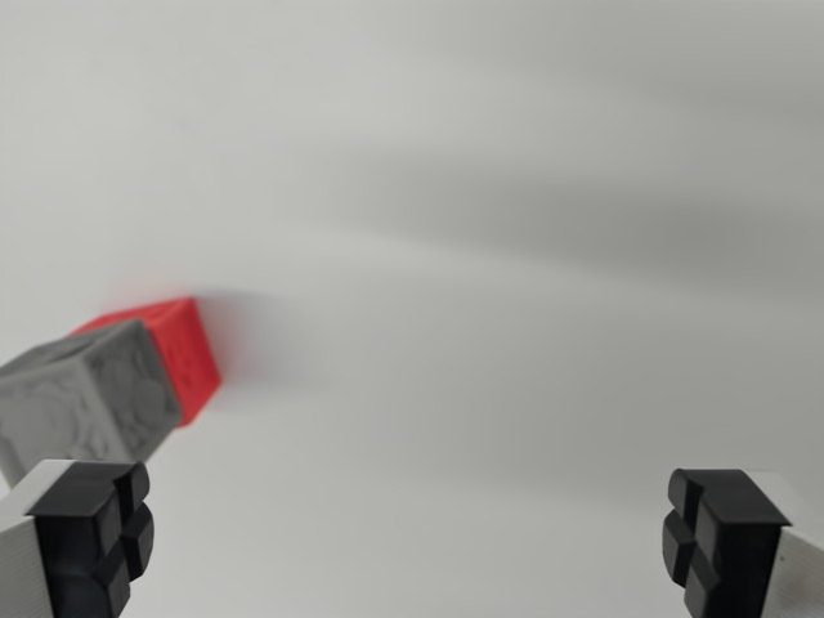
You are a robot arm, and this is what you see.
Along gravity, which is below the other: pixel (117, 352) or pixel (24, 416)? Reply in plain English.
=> Of pixel (117, 352) and pixel (24, 416), pixel (117, 352) is lower.
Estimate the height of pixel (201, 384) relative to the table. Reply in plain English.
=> Measured up from the table, pixel (201, 384) is at 2.2 centimetres.
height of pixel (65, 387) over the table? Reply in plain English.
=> Pixel (65, 387) is 10.3 centimetres above the table.
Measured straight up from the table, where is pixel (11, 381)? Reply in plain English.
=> Measured up from the table, pixel (11, 381) is at 10.2 centimetres.
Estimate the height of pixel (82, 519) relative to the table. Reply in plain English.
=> Pixel (82, 519) is 25.8 centimetres above the table.
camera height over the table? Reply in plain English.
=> The lens's height over the table is 33.9 centimetres.
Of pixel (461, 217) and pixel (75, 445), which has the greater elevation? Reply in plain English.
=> The one that's higher is pixel (75, 445).
